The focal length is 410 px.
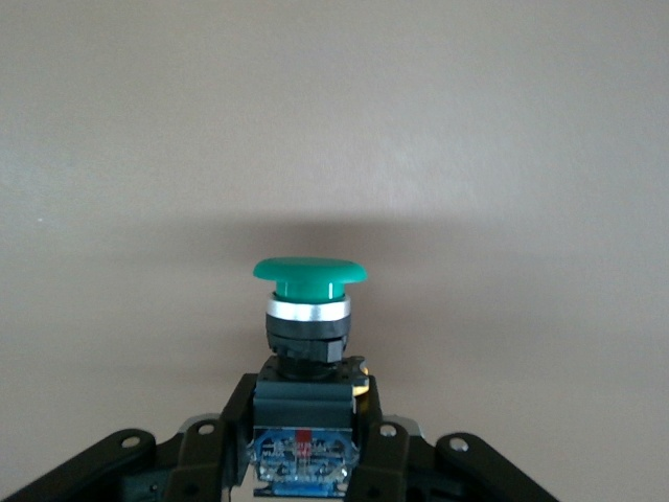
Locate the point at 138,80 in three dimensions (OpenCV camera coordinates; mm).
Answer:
(-125, -109, 253)

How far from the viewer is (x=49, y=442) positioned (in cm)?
29.2

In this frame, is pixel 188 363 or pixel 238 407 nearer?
pixel 238 407

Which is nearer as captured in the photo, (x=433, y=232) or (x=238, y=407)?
(x=238, y=407)

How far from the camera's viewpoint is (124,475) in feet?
0.33

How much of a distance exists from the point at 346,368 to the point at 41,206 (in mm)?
247

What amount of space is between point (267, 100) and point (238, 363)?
172 millimetres

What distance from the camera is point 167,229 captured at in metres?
0.26

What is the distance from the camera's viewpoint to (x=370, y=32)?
0.784 feet

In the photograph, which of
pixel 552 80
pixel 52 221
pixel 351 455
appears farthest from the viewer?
pixel 52 221

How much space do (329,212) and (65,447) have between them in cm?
25.7

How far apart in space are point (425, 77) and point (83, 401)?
1.041ft

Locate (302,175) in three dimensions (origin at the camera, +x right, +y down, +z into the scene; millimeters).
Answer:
(-22, -48, 253)

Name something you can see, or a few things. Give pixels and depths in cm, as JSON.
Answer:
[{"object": "green-capped button", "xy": [309, 303], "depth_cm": 13.5}]

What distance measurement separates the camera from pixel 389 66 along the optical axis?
0.24 metres

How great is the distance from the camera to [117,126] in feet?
0.85

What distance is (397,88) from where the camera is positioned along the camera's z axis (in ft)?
0.79

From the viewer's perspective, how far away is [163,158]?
0.26m
